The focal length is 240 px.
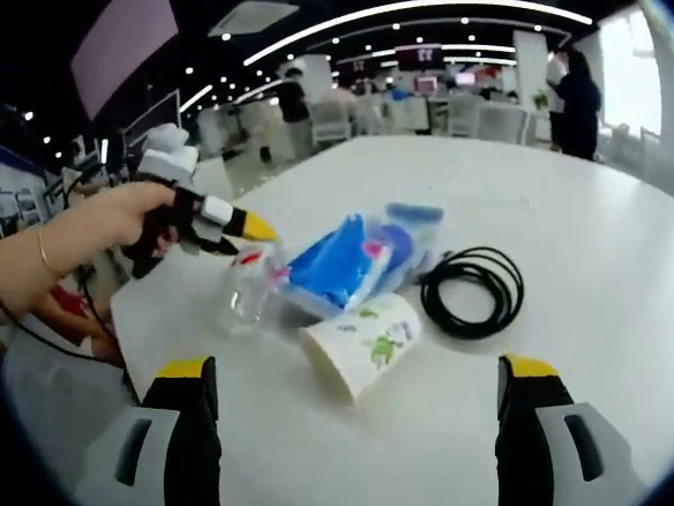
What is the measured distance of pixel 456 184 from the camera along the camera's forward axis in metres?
0.458

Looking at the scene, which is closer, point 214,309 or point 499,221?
point 214,309

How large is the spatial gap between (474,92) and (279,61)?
4144 millimetres

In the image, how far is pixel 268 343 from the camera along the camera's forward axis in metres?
0.237

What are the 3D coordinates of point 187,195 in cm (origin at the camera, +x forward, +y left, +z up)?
(20.6, 14.9, 5.6)

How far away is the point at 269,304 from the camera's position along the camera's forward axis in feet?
0.934

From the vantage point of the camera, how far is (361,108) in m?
2.754

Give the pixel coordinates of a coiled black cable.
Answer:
(471, 292)

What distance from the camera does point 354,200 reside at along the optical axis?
0.475m

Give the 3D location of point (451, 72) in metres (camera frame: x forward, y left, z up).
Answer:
(3.498, -2.211, 3.634)

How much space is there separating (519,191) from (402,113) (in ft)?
13.142

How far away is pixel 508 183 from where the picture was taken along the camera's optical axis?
16.88 inches

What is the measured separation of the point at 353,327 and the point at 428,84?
3.271 metres

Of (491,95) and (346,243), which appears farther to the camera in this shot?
(491,95)

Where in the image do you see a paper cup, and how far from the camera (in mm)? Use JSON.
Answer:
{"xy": [361, 344], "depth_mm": 153}

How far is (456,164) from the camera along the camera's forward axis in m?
0.557

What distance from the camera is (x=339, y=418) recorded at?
161 mm

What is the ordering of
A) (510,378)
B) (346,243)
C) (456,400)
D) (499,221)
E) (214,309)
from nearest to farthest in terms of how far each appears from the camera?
(510,378) < (456,400) < (346,243) < (214,309) < (499,221)

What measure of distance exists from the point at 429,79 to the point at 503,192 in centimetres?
290.5
